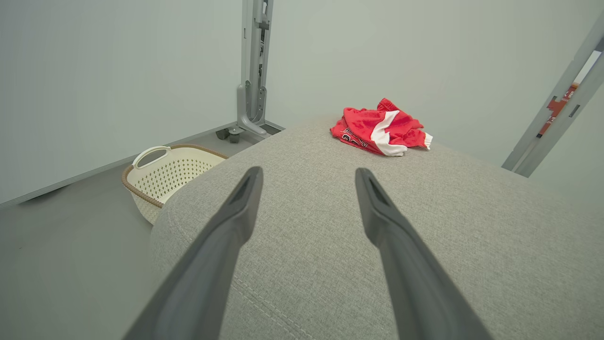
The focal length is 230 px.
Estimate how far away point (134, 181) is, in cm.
60.2
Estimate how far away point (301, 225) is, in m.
0.26
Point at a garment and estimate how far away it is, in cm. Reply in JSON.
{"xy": [390, 124], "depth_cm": 46.4}
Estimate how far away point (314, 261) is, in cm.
22.9
